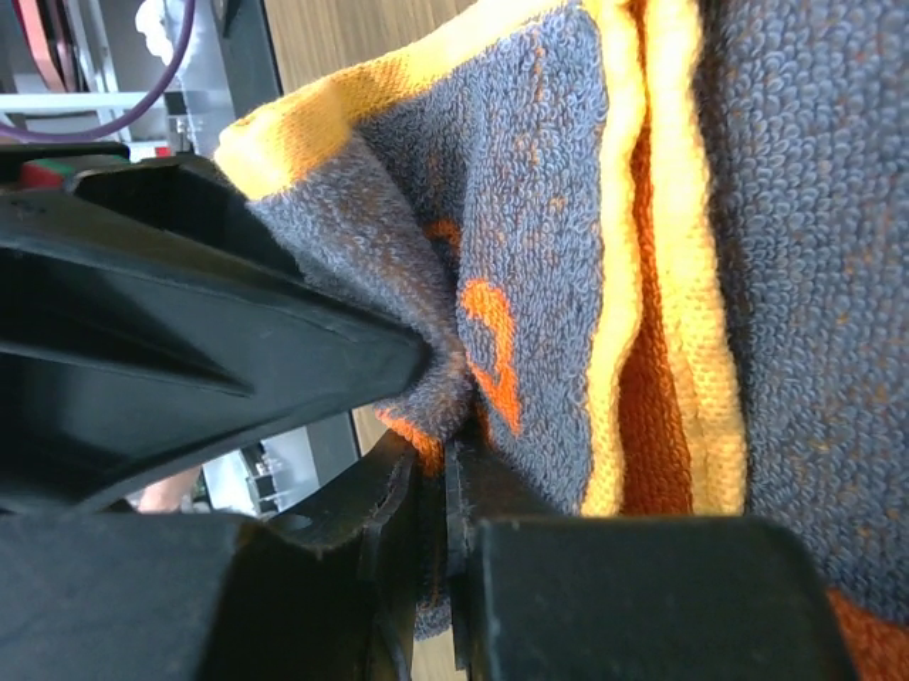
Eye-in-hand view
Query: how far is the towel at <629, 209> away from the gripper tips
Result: 89 millimetres.
